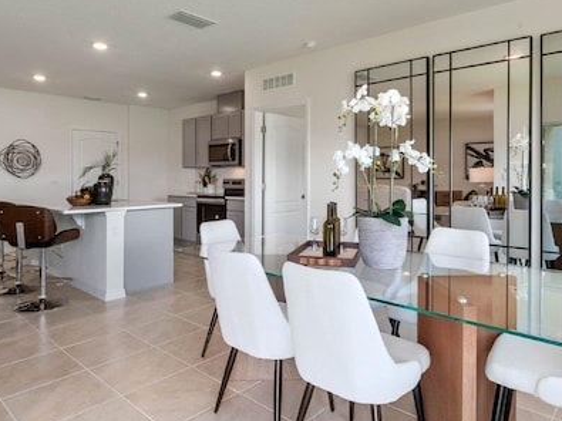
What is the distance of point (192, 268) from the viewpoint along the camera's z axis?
18.5 feet

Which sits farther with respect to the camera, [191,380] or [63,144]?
[63,144]

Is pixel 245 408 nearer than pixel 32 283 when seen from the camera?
Yes

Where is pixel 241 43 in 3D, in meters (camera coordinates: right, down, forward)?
(-0.39, -1.65, 4.22)

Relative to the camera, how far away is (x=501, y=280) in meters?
2.00

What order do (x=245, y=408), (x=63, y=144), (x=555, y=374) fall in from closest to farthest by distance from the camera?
(x=555, y=374) < (x=245, y=408) < (x=63, y=144)

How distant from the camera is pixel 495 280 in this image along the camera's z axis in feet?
6.54

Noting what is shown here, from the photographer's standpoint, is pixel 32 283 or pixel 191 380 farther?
pixel 32 283

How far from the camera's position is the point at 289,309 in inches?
65.2

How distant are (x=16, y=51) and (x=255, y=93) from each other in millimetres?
2578

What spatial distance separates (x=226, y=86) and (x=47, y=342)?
4.24m

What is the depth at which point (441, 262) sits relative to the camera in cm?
234

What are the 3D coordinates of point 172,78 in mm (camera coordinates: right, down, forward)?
(-1445, -1766, 5749)

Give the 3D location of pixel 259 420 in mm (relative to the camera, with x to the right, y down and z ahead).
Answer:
(-104, 1034, 2137)

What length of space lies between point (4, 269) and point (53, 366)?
320 centimetres

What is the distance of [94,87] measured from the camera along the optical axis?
6.31 metres

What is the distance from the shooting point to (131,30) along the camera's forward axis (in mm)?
3856

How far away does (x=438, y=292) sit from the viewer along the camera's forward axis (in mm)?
1745

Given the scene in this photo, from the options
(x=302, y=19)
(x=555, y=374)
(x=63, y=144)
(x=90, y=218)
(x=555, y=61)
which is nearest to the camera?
(x=555, y=374)

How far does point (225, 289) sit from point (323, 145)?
2.85 metres

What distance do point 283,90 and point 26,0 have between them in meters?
2.54

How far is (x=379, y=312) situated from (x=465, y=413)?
6.09ft

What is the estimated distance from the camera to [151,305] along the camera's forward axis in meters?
3.99
